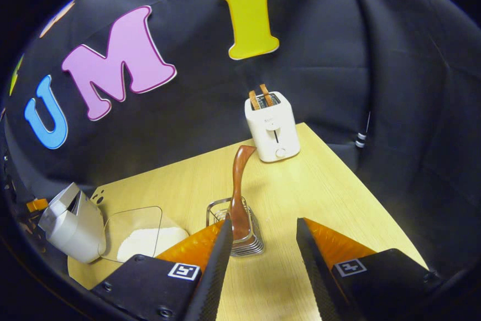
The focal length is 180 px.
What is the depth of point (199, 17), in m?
0.328
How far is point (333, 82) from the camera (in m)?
0.514
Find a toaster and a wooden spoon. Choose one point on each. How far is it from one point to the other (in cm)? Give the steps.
Toaster: at (271, 120), depth ≈ 42.3 cm
Wooden spoon: at (239, 214), depth ≈ 24.0 cm
Gap in the image plane ≈ 19.3 cm
Depth gap = 42.3 - 24.0 = 18.3 cm
Straight-line distance = √(gap in the image plane² + depth gap²) = √(19.3² + 18.3²) = 26.6 cm
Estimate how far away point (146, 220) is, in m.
0.315
